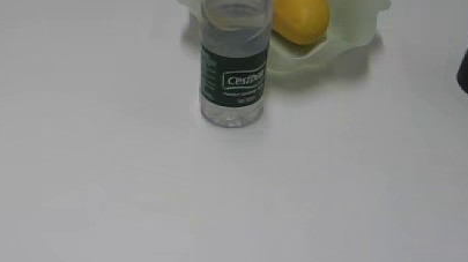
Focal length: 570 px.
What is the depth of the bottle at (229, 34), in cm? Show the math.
True size ≈ 5.6 cm
Edge pixels: (201, 34), (269, 35)
Size in pixels = √((269 − 201)² + (35 − 34)²) = 68 px
Depth = focal length × true size / size in pixels = 570 × 5.6 / 68 = 46.9 cm
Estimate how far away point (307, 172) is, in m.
0.483
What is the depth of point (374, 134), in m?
0.516
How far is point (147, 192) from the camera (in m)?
0.465
